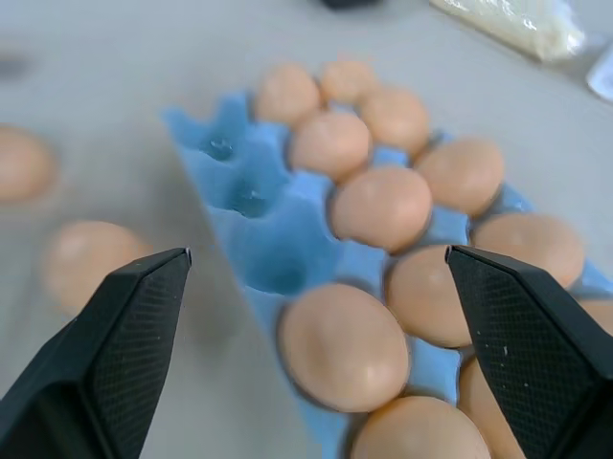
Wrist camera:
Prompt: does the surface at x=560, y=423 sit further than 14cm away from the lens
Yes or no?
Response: no

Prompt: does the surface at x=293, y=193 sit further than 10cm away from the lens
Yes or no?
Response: yes

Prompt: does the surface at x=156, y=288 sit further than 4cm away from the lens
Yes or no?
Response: yes

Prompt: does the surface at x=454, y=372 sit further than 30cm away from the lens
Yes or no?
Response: no

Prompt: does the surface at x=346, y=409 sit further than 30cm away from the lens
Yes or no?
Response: no

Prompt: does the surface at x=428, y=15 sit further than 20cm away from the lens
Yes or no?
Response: yes

